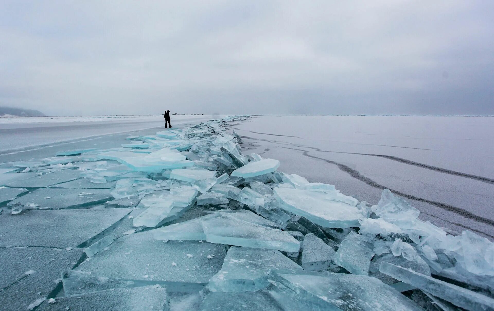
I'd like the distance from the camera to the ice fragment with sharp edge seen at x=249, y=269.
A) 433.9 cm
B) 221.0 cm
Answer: B
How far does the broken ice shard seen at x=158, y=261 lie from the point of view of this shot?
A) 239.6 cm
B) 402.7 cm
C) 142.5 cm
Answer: A
